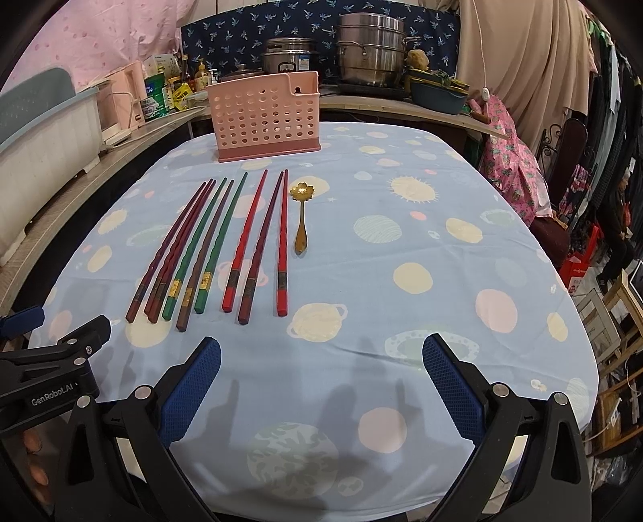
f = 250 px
camera distance difference the pink perforated utensil basket located at (265, 117) vs the gold flower-shaped spoon located at (301, 217) - 8.1 cm
the point at (455, 284) observed depth - 19.8 cm
shallower of the point at (400, 376) and the point at (363, 470) - the point at (363, 470)
the point at (254, 253) distance to camera - 22.8 cm
the point at (440, 173) camera distance - 34.9 cm
the point at (516, 353) z-depth - 14.8 cm
